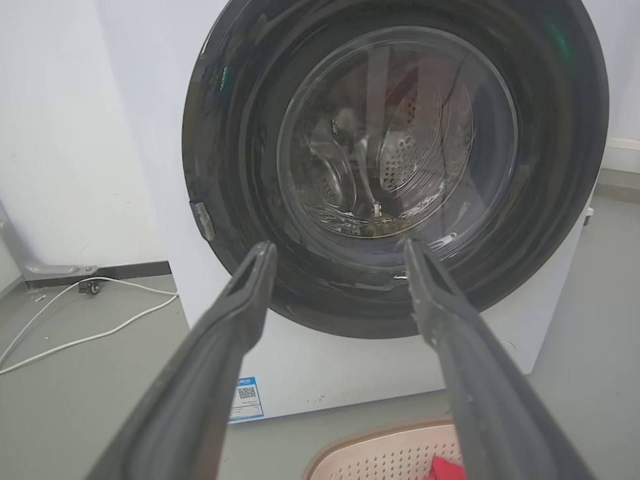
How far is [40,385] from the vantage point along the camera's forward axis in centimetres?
78.5

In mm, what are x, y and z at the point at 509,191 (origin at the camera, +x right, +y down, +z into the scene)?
(254, -66, 417)

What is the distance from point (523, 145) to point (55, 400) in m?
1.024

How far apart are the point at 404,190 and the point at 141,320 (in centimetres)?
85.1

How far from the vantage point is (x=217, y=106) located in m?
0.339

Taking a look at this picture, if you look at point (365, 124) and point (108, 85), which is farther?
point (108, 85)

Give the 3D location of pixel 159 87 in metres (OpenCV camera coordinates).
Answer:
(-0.169, -0.161, 0.349)

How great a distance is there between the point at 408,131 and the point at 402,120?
0.057 feet

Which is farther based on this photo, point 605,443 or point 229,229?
point 605,443

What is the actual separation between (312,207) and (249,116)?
0.486 feet

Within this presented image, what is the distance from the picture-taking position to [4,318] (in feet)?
3.333

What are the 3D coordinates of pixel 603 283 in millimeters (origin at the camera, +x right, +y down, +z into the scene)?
(829, 128, 876)

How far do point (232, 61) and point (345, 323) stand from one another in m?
0.360

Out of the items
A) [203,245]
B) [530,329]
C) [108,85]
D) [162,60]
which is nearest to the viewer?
[162,60]

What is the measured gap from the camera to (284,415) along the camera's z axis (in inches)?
25.74

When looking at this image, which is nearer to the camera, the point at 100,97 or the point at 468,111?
the point at 468,111

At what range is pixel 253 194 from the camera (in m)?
0.395

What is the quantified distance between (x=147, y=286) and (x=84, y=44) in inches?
27.41

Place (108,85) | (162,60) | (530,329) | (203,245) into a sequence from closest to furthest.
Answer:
(162,60) → (203,245) → (530,329) → (108,85)

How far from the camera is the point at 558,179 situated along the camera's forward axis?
0.389 metres

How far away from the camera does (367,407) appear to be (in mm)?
649

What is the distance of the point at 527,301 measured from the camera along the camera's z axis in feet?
1.770

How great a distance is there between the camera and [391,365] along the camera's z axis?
587mm
